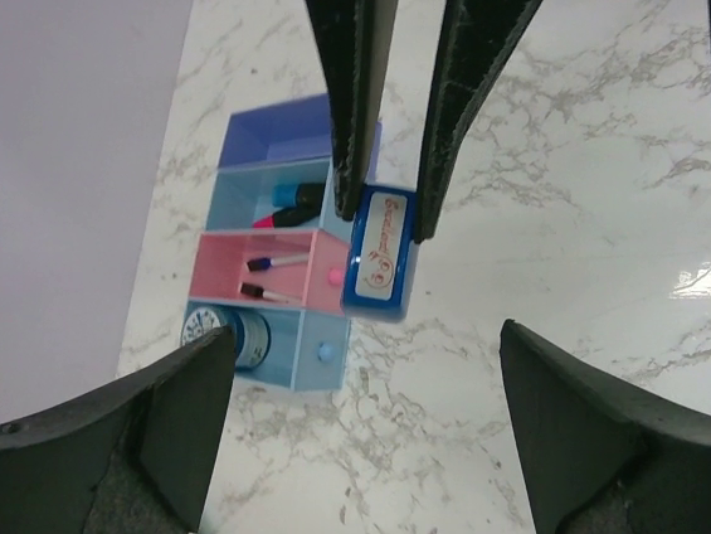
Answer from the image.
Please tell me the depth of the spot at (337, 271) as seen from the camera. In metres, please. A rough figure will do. The spot at (337, 271) sits about 0.49 m away.
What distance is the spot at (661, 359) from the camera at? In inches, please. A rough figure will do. Its depth is about 14 in.
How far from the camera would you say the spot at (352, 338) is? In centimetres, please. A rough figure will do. I'd estimate 50 cm.
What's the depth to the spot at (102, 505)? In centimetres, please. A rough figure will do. Looks like 8 cm.
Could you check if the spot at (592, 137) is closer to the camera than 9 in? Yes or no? no
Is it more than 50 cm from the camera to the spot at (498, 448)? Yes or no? no
